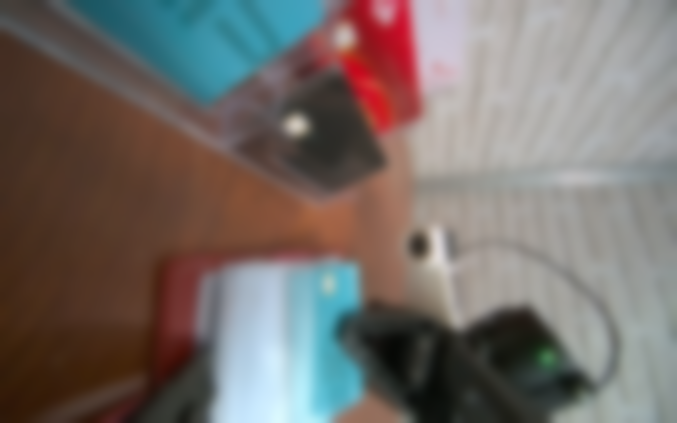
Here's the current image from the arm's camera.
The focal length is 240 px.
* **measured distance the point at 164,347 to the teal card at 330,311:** 9 cm.
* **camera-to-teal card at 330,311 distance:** 15 cm.
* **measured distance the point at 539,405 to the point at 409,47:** 27 cm.
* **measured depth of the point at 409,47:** 11 cm.
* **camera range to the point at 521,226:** 66 cm.
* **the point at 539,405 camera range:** 20 cm.
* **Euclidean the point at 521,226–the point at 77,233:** 85 cm.
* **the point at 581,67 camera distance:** 43 cm.
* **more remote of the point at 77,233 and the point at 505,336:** The point at 505,336.
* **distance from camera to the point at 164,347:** 8 cm.
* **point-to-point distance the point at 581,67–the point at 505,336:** 51 cm.
